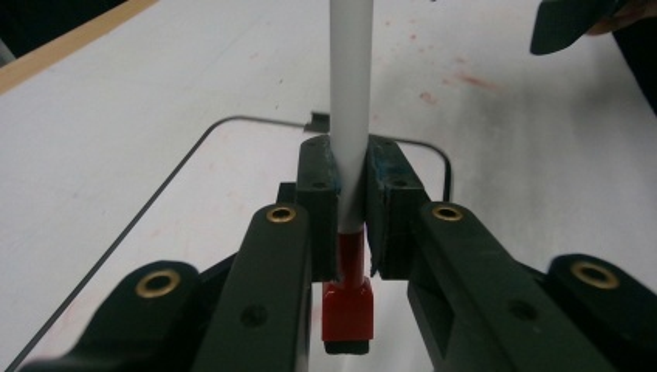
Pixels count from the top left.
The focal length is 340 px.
**Distance, pixel (488, 24) to the white marker located at (349, 117), in meters? Digits only.**
0.338

**Distance, pixel (76, 326) to pixel (141, 19), in meters? Digits only.**
0.362

**Distance, pixel (512, 199) to pixel (422, 64), in meters? Digits only.**
0.153

**Distance, pixel (227, 137) to pixel (426, 183), in meters? Digits only.**
0.133

**Can you tell if pixel (141, 19) is closer to the camera than the white marker located at (349, 117)? Yes or no?**
no

